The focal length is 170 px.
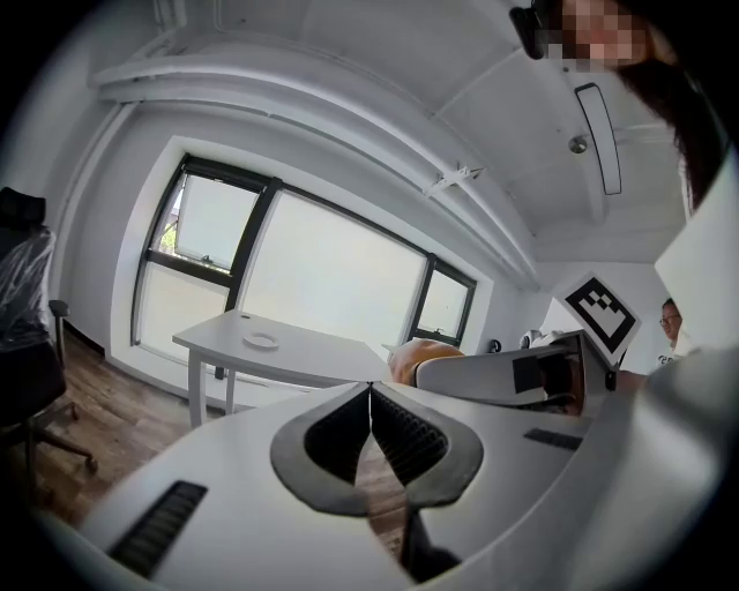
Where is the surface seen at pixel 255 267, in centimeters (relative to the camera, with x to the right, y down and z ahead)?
(-90.8, -22.5, 122.8)

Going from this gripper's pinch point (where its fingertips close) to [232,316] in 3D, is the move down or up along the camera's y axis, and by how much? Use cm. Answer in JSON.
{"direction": "down", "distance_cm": 5.6}

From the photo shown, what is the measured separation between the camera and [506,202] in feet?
5.722

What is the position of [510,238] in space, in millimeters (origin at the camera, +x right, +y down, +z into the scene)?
(1323, -541, 1338)

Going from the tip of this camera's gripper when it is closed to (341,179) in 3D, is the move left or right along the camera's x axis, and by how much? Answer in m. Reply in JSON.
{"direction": "left", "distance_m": 0.219}

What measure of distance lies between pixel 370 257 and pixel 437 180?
0.870 meters

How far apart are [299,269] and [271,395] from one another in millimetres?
1078

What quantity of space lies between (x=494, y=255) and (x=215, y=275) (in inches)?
109.52

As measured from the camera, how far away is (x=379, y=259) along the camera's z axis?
166.8cm

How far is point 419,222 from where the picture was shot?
1.424 meters

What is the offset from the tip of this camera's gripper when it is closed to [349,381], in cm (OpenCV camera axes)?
(-8.4, 25.8, 48.0)

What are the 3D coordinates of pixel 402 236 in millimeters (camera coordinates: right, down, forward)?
(319, -596, 1672)

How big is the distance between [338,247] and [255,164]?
3.132ft

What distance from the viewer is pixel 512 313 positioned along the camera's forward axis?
2.341 m

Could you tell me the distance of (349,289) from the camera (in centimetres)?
156.5

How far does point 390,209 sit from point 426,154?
512 mm

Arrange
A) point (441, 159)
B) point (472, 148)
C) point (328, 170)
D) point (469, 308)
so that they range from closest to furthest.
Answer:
point (441, 159), point (328, 170), point (472, 148), point (469, 308)

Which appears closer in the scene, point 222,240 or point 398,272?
point 222,240

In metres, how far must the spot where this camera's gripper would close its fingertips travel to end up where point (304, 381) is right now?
0.537

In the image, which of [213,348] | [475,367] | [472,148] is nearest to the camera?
[475,367]

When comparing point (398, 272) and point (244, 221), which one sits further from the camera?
point (398, 272)

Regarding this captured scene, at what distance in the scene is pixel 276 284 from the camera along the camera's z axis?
130.5 centimetres

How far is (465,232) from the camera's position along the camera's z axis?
1613mm

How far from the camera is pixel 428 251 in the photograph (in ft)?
5.935

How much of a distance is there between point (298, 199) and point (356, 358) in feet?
4.415

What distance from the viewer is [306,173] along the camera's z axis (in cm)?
102.4

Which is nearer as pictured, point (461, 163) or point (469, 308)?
point (461, 163)
